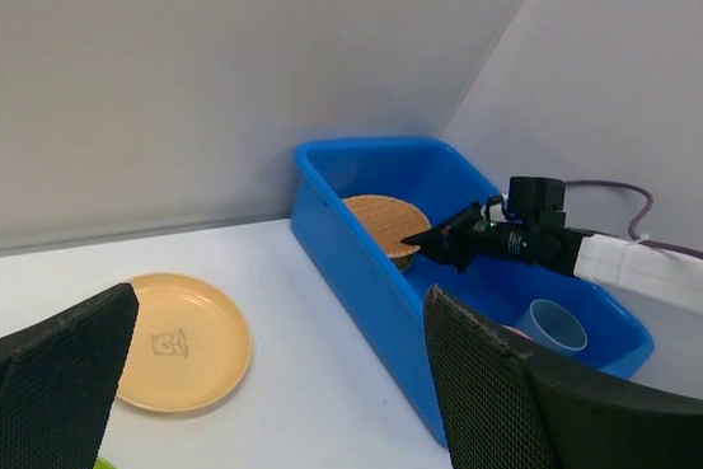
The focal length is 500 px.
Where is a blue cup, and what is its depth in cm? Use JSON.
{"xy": [546, 322], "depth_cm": 70.8}
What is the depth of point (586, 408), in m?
0.07
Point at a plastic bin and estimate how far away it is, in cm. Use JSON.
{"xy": [418, 170], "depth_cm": 97.1}
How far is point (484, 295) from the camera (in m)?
0.89
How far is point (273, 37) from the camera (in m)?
0.63
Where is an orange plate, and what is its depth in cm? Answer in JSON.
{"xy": [190, 351], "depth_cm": 61.8}
